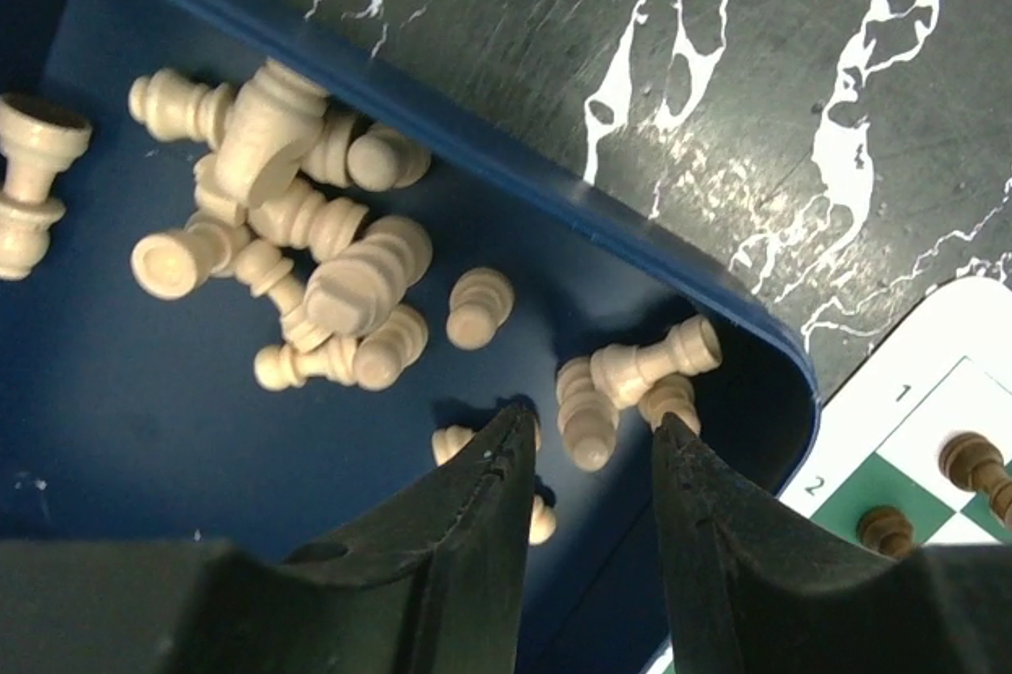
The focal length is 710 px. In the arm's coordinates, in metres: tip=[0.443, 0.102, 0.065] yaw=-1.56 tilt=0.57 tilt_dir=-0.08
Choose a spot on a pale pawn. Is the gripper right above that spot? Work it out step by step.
Pale pawn: at (631, 367)
Where the gripper would land: (585, 380)
Offset right in the image ≈ 0.011 m
Offset up in the image ≈ 0.005 m
Image right, in the arm's axes = (cos(yaw), sin(yaw)) = (cos(-1.56), sin(-1.56)) = (0.011, -1.000)
Image up, in the arm's axes = (-sin(yaw), cos(yaw)) = (1.000, 0.011)
Move = offset right · image right + offset up · image up = 0.011 · (0.011, -1.000) + 0.005 · (1.000, 0.011) = (0.005, -0.011) m
New position = tip + move = (0.443, 0.102) + (0.005, -0.011) = (0.448, 0.091) m
Distance to move = √(0.005² + (-0.011)²) = 0.012 m
Lined up (within 0.02 m)? 0.012 < 0.02, so yes
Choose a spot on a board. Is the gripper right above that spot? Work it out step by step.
Board: at (975, 371)
Where the gripper would land: (585, 380)
Offset right in the image ≈ 0.112 m
Offset up in the image ≈ -0.006 m
Image right, in the arm's axes = (cos(yaw), sin(yaw)) = (cos(-1.56), sin(-1.56)) = (0.011, -1.000)
Image up, in the arm's axes = (-sin(yaw), cos(yaw)) = (1.000, 0.011)
Move = offset right · image right + offset up · image up = 0.112 · (0.011, -1.000) + (-0.006) · (1.000, 0.011) = (-0.005, -0.112) m
New position = tip + move = (0.443, 0.102) + (-0.005, -0.112) = (0.438, -0.010) m
Distance to move = √((-0.005)² + (-0.112)²) = 0.112 m
Lined up (within 0.02 m)? 0.112 ≥ 0.02, so no
